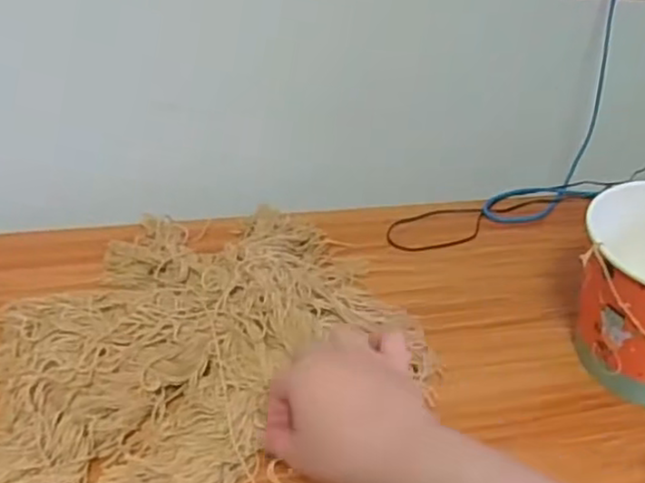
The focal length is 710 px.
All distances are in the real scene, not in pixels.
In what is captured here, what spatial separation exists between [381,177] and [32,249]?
1.737 ft

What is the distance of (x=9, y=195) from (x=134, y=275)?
17.32 inches

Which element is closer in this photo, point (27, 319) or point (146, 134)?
point (27, 319)

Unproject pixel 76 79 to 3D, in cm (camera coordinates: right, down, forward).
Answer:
(-32.7, -22.0, 101.9)

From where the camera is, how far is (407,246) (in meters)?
0.745

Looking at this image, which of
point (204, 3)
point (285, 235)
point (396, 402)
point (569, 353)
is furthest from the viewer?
point (204, 3)

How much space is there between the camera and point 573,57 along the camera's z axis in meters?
0.938

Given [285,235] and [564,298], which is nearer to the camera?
[564,298]

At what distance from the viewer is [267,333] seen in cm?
55.3

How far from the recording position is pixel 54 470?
524 millimetres

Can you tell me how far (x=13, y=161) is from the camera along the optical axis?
1026mm

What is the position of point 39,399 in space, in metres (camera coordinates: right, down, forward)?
(-0.201, 0.114, 0.545)

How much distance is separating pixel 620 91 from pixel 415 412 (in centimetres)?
70.7

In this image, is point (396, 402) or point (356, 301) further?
point (356, 301)

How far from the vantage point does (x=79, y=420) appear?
1.769 feet

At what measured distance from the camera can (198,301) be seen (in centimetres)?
58.6

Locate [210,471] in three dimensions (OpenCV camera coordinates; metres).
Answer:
(-0.077, 0.162, 0.515)

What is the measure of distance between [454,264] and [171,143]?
535 mm

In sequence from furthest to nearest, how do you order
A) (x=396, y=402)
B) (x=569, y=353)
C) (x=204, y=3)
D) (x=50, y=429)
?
(x=204, y=3), (x=569, y=353), (x=50, y=429), (x=396, y=402)

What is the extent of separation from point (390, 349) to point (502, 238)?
31.9 centimetres

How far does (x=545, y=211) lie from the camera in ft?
2.544

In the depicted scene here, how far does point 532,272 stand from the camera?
0.691 meters

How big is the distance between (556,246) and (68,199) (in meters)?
0.699
